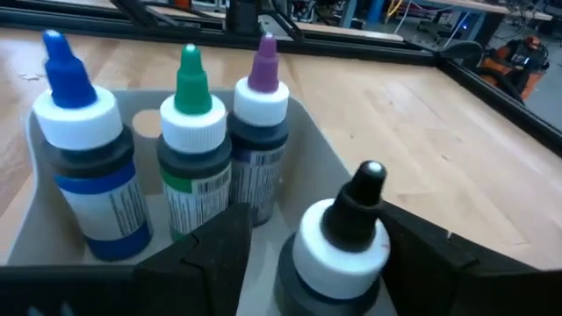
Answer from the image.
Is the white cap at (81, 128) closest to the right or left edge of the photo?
left
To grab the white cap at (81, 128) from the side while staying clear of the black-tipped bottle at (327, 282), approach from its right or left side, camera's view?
left
